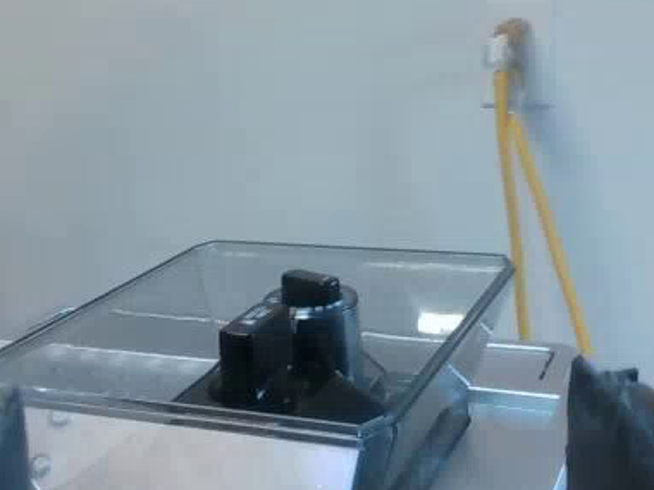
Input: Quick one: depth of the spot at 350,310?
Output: 38.6 cm
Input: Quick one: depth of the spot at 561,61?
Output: 111.6 cm
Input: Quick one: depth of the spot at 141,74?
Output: 130.6 cm
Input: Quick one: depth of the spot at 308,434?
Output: 27.6 cm
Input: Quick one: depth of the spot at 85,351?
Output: 36.6 cm
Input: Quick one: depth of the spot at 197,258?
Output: 43.9 cm
